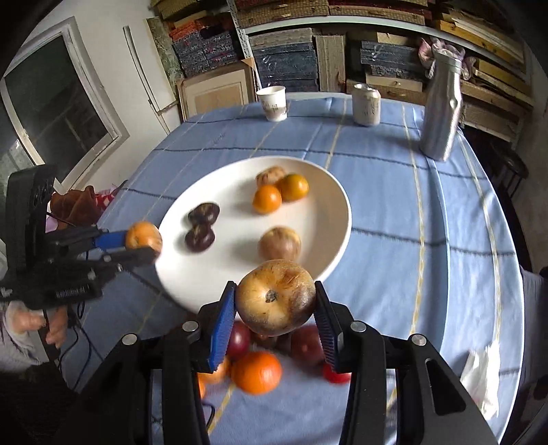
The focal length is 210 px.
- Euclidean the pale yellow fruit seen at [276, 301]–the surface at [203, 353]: 0.048 metres
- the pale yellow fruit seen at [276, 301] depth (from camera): 0.104 metres
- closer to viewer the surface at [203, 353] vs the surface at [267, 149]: The surface at [203, 353]
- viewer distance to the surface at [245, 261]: 0.246 metres
